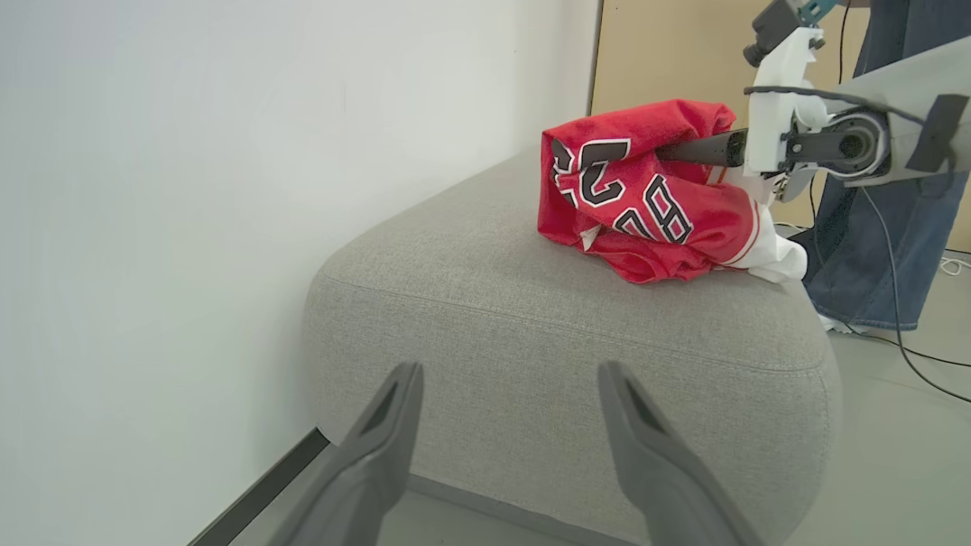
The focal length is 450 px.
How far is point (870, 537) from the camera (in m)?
0.591
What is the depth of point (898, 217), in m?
0.857
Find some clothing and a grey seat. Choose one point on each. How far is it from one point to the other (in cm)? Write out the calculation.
Clothing: at (647, 204), depth: about 35.8 cm
Grey seat: at (574, 360), depth: about 38.5 cm
Gap in the image plane: about 14.0 cm
Depth gap = 38.5 - 35.8 = 2.7 cm
Distance = sqrt(gap in the image plane^2 + depth gap^2) = sqrt(14.0^2 + 2.7^2) = 14.3 cm
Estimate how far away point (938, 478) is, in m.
0.674
